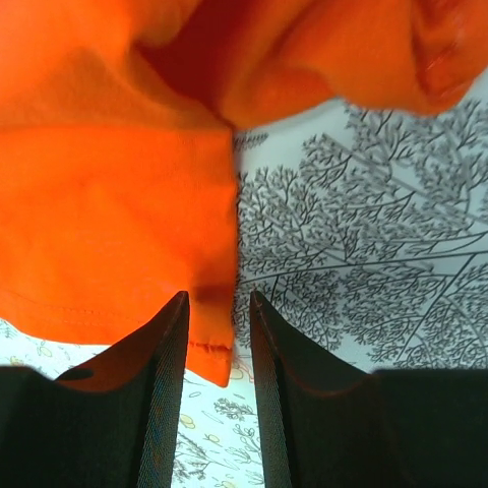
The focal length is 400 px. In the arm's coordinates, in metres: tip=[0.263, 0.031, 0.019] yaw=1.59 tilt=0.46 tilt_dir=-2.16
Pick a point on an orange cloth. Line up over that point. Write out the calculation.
Orange cloth: at (64, 158)
Going straight down, the gripper lands at: (223, 291)
Gap right in the image ≈ -0.055 m
Gap up in the image ≈ 0.049 m
Image right, in the arm's axes = (cos(yaw), sin(yaw)) = (cos(1.59), sin(1.59)) = (-0.019, 1.000)
Image up, in the arm's axes = (-sin(yaw), cos(yaw)) = (-1.000, -0.019)
Move = gap right * image right + gap up * image up = -0.055 * (-0.019, 1.000) + 0.049 * (-1.000, -0.019) = (-0.048, -0.056) m
Goal = tip + move = (0.263, 0.031) + (-0.048, -0.056) = (0.215, -0.025) m
Distance to move = sqrt((-0.048)^2 + (-0.056)^2) = 0.074 m
Already lined up (within 0.02 m)? 0.074 >= 0.02, so no
